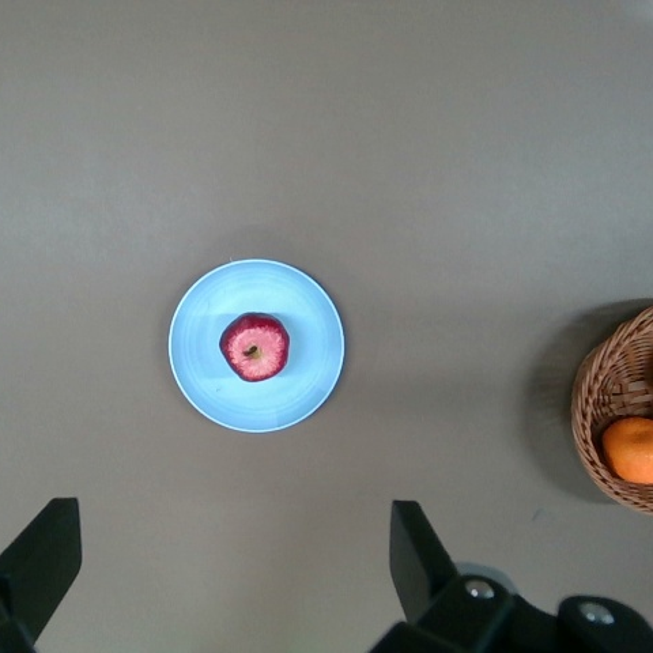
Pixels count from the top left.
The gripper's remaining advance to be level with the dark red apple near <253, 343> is 37 centimetres.
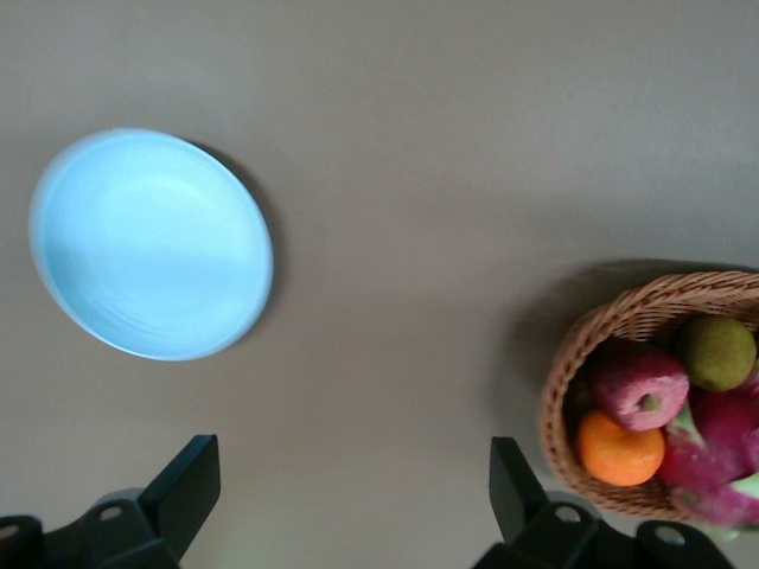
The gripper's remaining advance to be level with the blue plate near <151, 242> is 25 centimetres.
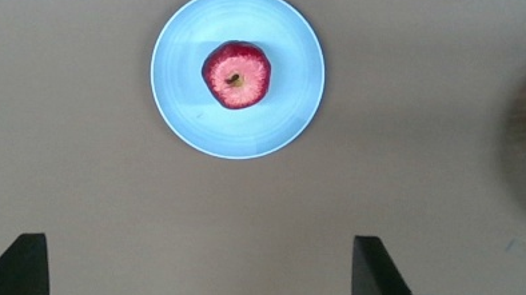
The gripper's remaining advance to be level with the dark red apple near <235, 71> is 37 centimetres.
